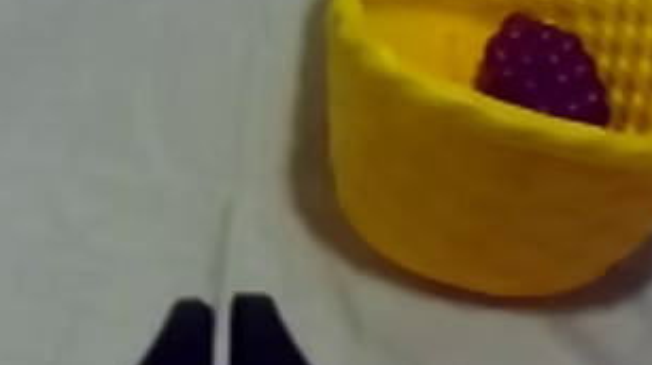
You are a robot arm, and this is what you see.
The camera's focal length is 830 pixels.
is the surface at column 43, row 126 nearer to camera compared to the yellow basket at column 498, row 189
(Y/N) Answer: N
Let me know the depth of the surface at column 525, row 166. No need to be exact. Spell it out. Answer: twenty-eight centimetres
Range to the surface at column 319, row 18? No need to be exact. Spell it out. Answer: forty-six centimetres
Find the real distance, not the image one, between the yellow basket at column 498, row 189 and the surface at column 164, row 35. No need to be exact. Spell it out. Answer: twenty-one centimetres
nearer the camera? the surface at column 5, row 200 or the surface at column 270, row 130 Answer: the surface at column 5, row 200
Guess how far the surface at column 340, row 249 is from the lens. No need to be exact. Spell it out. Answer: thirty-five centimetres
